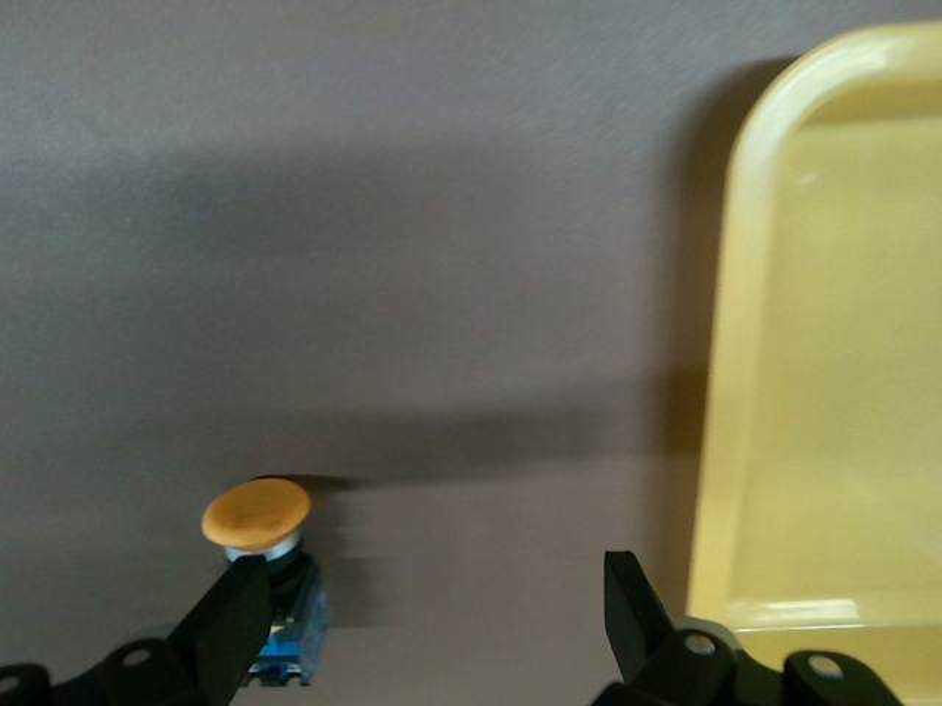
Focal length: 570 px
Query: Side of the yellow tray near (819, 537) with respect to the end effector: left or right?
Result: right
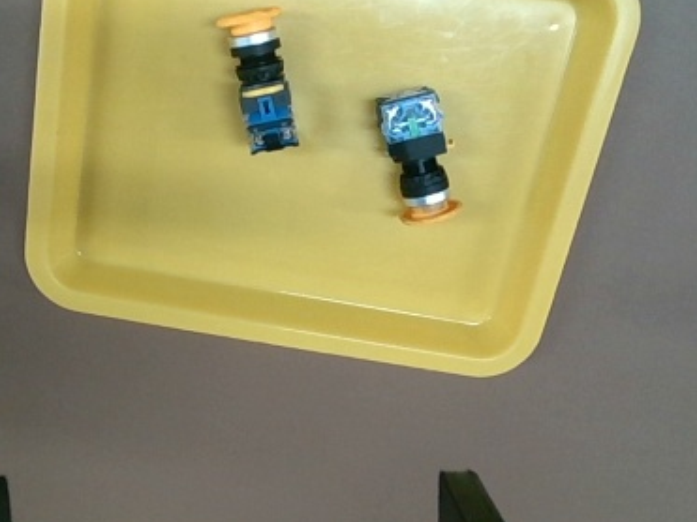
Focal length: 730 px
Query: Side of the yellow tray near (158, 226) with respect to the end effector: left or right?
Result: left
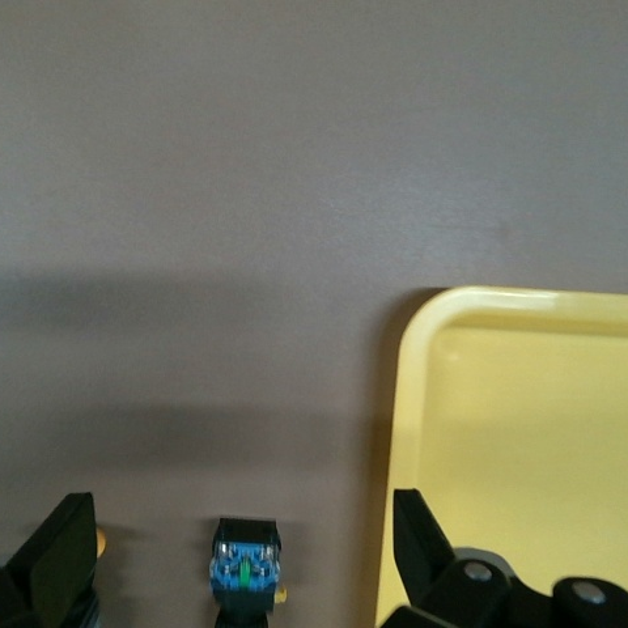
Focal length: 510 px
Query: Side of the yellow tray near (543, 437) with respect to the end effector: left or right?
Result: right
